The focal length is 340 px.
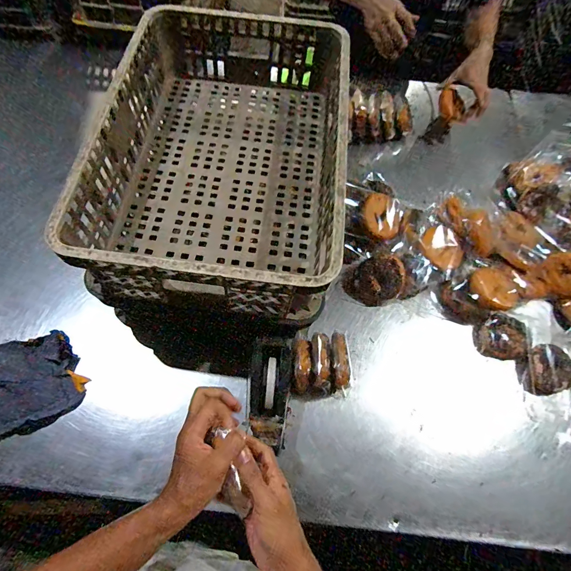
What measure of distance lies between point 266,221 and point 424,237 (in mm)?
342

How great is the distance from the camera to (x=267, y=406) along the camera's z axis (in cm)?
53.6

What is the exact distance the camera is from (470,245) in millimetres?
736

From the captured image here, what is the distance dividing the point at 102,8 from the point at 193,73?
631 millimetres

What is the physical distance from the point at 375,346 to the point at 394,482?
10.01 inches

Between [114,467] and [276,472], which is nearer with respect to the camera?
[276,472]

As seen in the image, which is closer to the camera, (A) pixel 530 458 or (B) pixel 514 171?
(A) pixel 530 458

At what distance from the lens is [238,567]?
380mm

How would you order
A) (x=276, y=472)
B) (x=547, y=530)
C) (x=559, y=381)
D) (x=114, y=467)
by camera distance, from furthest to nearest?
(x=559, y=381) > (x=547, y=530) > (x=114, y=467) > (x=276, y=472)

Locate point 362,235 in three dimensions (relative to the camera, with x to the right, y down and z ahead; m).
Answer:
(0.167, -0.108, 0.775)

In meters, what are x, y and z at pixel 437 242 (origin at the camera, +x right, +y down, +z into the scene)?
(0.310, -0.086, 0.734)

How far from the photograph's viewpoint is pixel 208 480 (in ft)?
1.10

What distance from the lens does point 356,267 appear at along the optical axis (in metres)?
0.76

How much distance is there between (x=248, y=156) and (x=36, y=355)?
58.0 cm

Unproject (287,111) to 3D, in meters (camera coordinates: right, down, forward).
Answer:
(-0.002, -0.395, 0.807)

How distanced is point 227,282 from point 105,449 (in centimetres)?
39.5

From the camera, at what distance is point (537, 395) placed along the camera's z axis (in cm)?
67.6

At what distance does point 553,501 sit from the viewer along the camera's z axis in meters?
0.62

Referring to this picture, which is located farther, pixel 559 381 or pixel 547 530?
pixel 559 381

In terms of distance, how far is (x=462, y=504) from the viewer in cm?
60.0

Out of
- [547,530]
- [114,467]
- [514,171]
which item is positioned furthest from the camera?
[514,171]

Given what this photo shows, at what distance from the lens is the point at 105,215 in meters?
0.58

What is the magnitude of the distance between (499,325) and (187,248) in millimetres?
647
